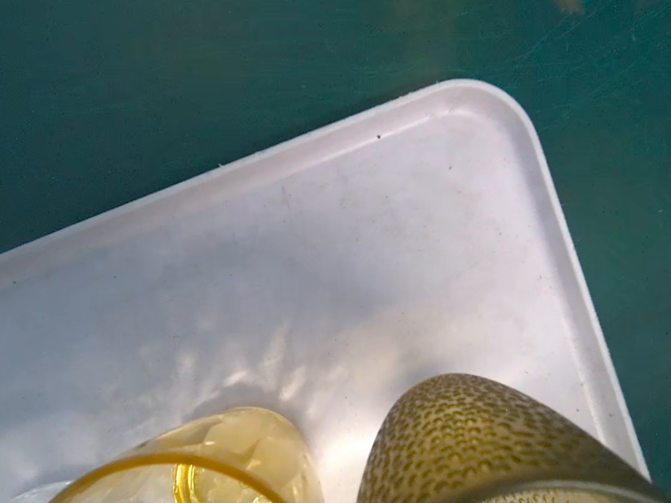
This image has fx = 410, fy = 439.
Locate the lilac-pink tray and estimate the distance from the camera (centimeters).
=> [342, 251], 18.7 cm
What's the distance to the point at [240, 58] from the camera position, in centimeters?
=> 20.0
